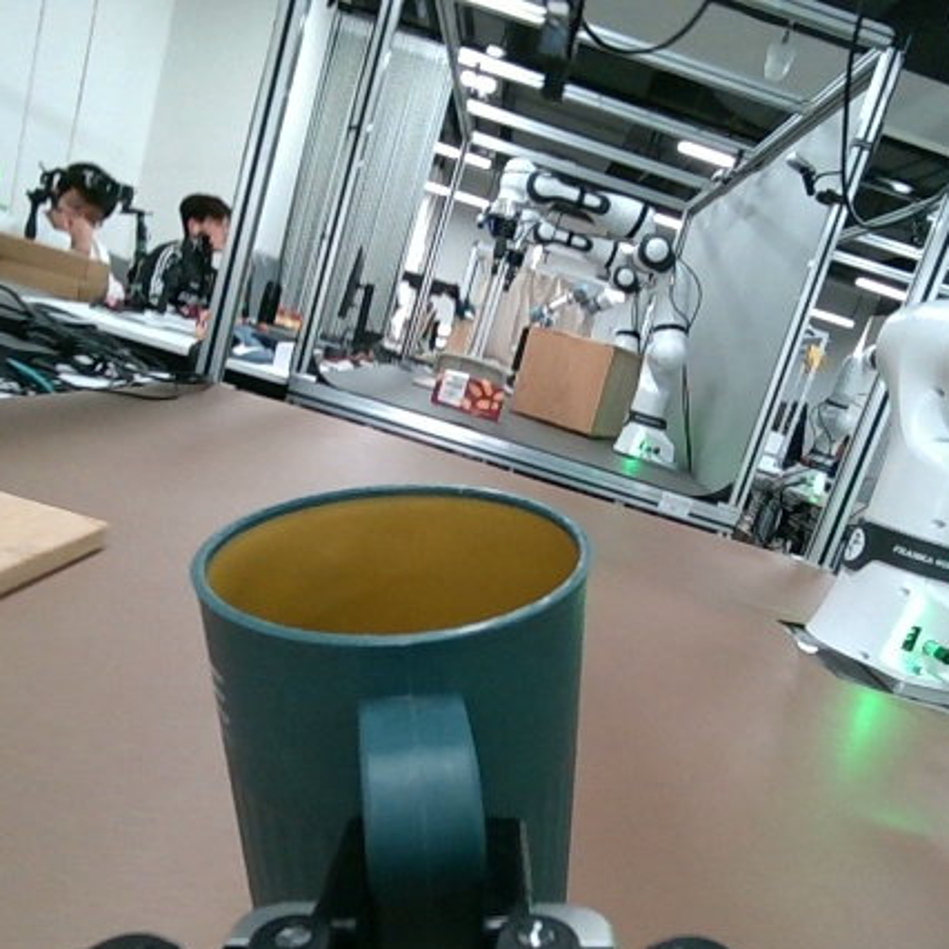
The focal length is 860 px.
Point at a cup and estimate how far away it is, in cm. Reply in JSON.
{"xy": [350, 601], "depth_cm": 20.5}
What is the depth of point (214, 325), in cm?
151.1
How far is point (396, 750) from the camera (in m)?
0.132
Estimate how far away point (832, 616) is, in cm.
91.0
